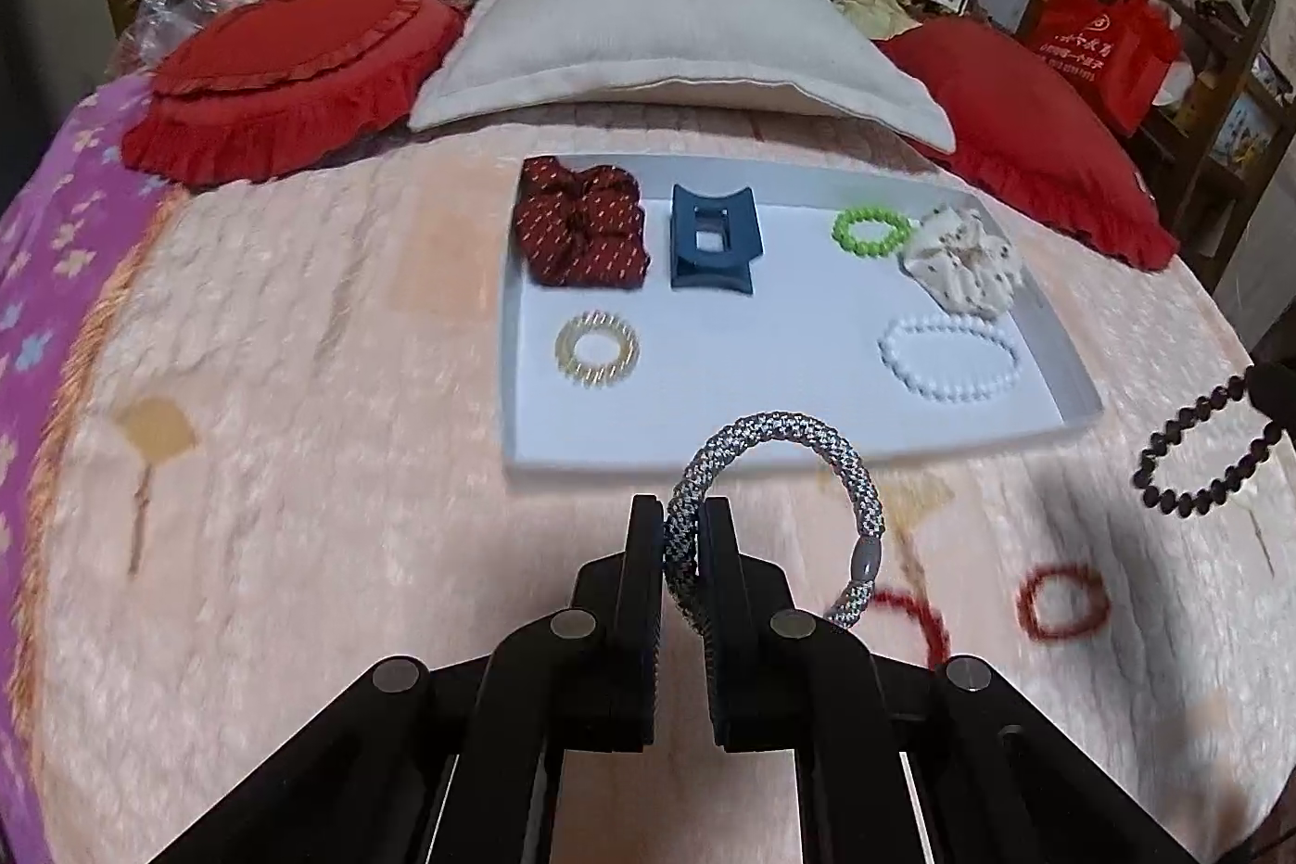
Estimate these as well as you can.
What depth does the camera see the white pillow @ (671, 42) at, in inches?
14.3 in
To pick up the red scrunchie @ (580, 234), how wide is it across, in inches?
2.8 in
